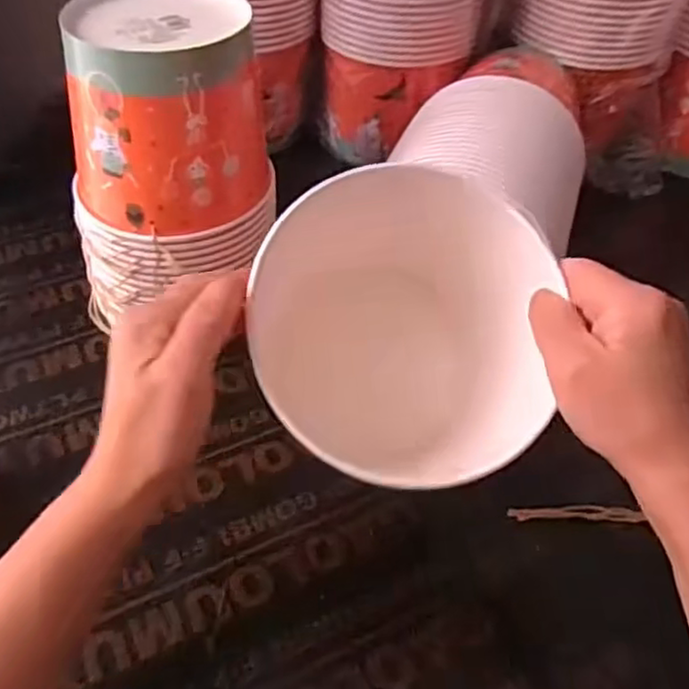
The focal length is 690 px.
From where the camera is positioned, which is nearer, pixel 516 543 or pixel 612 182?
pixel 516 543

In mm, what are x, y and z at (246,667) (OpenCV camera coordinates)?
(-59, 190, 411)

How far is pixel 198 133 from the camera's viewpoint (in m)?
0.462

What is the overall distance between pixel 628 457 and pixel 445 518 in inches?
7.24

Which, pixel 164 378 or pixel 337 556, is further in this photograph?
pixel 337 556

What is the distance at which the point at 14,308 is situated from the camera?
1.881ft

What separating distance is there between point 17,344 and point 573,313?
0.437 metres

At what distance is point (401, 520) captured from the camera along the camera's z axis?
19.08 inches

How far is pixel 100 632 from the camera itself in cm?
40.5

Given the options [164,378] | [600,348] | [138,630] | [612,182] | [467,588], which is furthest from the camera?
[612,182]

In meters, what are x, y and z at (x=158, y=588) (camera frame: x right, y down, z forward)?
(-0.118, 0.153, 0.431)

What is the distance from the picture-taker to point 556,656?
43.6 cm

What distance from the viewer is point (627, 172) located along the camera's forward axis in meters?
0.774

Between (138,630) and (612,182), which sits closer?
(138,630)

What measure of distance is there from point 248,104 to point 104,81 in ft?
0.346

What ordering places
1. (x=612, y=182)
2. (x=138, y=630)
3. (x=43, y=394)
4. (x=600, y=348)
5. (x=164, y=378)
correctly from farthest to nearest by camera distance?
(x=612, y=182), (x=43, y=394), (x=138, y=630), (x=600, y=348), (x=164, y=378)

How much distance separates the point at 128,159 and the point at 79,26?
0.309 feet

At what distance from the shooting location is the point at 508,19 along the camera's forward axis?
712 millimetres

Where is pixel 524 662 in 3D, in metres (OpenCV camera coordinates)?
(0.106, 0.190, 0.431)

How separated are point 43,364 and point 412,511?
1.052ft

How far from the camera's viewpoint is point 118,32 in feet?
1.470

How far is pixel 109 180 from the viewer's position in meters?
0.482

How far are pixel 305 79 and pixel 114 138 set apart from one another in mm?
362
